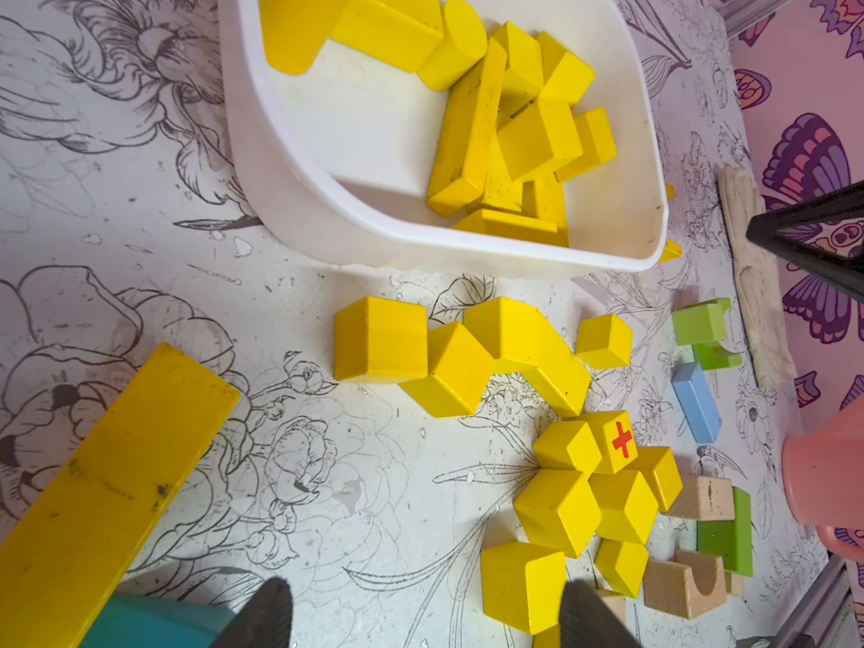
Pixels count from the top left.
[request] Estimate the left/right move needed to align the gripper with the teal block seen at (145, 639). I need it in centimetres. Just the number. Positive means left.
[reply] 8.2
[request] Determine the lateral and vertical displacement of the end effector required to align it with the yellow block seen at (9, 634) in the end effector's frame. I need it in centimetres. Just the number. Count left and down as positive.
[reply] (10.7, 2.3)
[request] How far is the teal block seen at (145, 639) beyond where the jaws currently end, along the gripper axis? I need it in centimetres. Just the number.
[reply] 1.8
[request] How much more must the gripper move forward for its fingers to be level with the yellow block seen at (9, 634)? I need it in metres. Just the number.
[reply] 0.008
